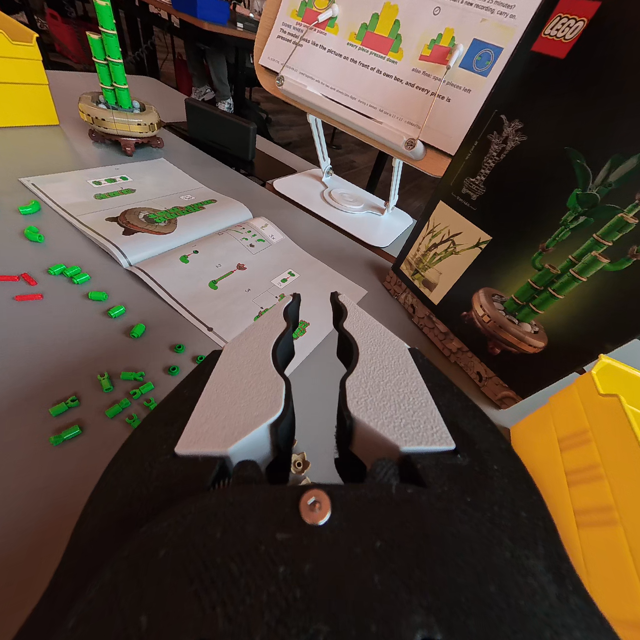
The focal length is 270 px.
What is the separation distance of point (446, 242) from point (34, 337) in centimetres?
35.6

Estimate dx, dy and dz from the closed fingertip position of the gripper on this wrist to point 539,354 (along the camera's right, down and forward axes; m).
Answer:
(0.185, 0.042, 0.071)

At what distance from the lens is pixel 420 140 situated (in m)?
0.297

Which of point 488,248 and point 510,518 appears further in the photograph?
point 488,248

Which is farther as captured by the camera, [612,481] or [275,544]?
[612,481]

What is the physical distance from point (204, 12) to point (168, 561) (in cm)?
250.1

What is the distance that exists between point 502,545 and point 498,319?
240mm

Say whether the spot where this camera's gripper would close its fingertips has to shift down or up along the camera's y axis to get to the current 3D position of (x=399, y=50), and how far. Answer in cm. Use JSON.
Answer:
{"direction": "up", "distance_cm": 27.8}

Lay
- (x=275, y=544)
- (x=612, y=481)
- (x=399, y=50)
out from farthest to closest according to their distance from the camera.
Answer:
(x=399, y=50), (x=612, y=481), (x=275, y=544)

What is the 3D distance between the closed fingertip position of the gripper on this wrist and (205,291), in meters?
0.162

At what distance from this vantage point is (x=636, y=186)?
16.1 cm

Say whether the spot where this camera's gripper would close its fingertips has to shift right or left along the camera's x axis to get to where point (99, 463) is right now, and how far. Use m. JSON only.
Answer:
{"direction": "left", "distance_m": 0.132}

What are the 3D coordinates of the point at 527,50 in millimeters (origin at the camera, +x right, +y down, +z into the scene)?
(144, -187, 186)

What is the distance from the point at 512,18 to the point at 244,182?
360 mm

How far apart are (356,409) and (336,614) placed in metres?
0.040

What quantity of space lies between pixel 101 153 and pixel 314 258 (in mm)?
349

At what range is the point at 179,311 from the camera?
0.810 ft

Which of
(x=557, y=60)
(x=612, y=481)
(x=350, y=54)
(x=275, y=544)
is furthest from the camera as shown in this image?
(x=350, y=54)

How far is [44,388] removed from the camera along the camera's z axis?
0.181 m

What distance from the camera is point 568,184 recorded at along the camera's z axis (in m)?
0.185

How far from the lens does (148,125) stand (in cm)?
38.6

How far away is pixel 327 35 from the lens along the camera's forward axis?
316 mm

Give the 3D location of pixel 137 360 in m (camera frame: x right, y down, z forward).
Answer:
(-0.142, 0.032, 0.209)

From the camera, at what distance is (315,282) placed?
32.1 cm

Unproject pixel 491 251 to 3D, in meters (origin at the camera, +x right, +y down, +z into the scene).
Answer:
(0.150, -0.060, 0.235)

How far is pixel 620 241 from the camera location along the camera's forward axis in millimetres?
172
